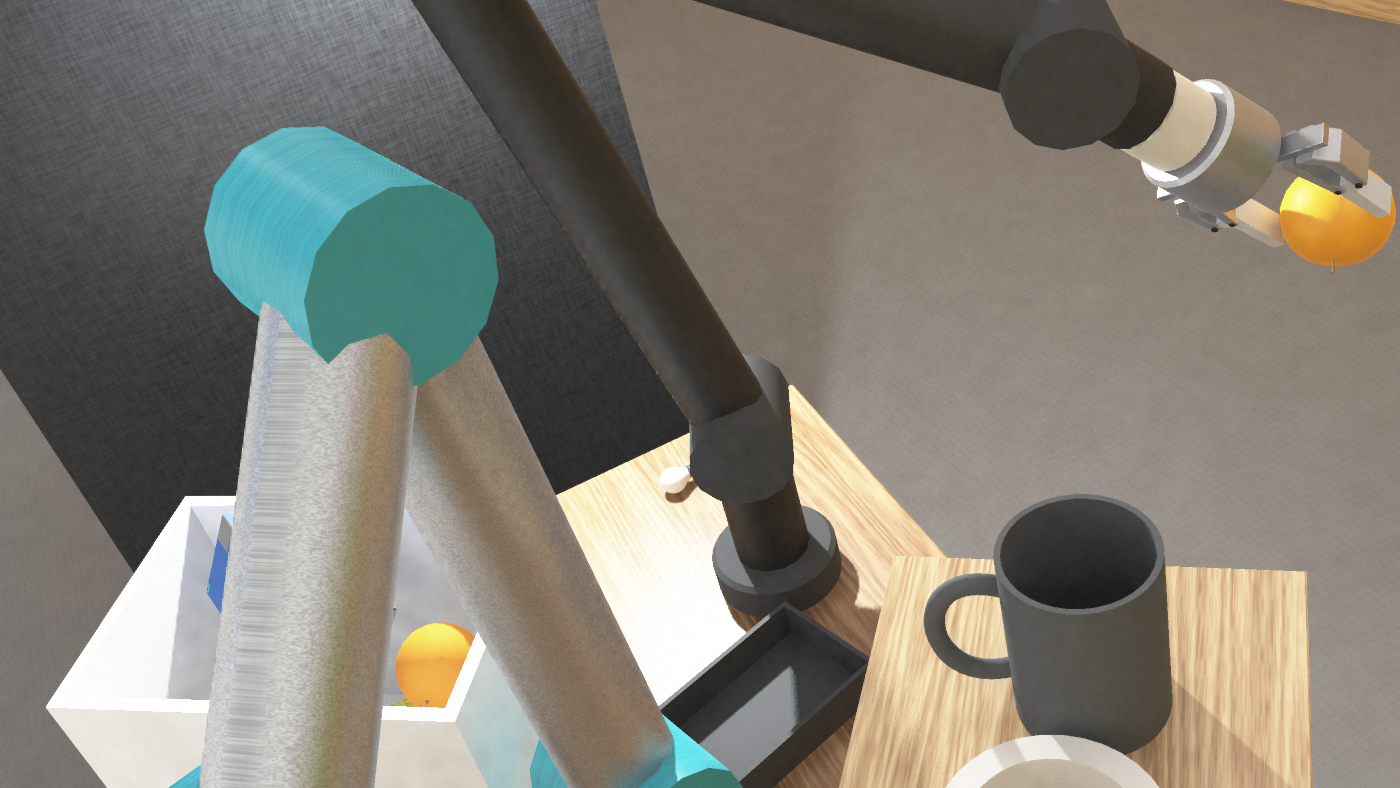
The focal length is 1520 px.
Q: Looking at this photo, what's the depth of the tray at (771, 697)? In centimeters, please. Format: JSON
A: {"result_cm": 115.0}
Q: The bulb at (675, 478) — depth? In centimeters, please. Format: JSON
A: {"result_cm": 134.5}
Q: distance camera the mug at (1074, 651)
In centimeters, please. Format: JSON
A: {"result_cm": 65.5}
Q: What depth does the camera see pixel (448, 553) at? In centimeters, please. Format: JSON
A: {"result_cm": 73.3}
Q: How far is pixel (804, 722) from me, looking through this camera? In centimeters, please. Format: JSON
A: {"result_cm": 108.7}
